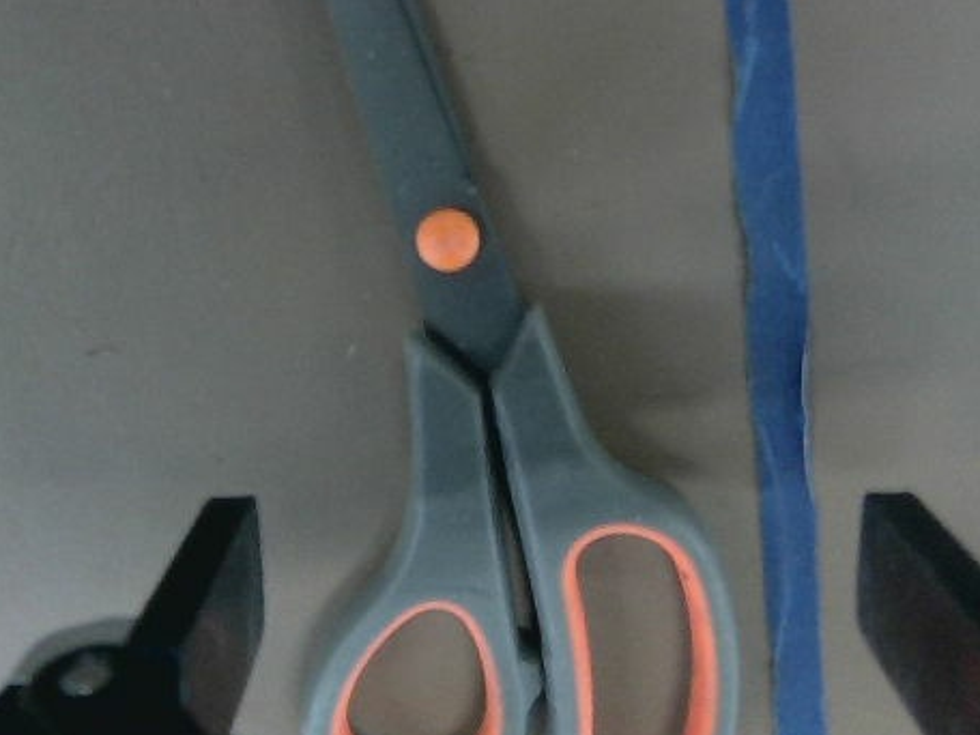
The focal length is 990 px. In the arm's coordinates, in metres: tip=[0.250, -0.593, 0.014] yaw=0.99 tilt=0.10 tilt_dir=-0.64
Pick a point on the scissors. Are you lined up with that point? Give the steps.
Scissors: pixel (493, 400)
Spot straight below the gripper: (546, 543)
Gap right in the picture ~ -0.009 m
Gap up in the picture ~ 0.025 m
Picture right, in the arm's axes = (cos(yaw), sin(yaw)) = (cos(0.99), sin(0.99)) = (0.549, 0.836)
Picture up, in the arm's axes = (-sin(yaw), cos(yaw)) = (-0.836, 0.549)
Move = gap right * picture right + gap up * picture up = -0.009 * (0.549, 0.836) + 0.025 * (-0.836, 0.549) = (-0.026, 0.006) m
Goal = tip + move = (0.250, -0.593) + (-0.026, 0.006) = (0.224, -0.587) m
Length of the move = sqrt((-0.026)**2 + 0.006**2) = 0.027 m
Lined up (within 0.02 m)? 0.027 >= 0.02, so no
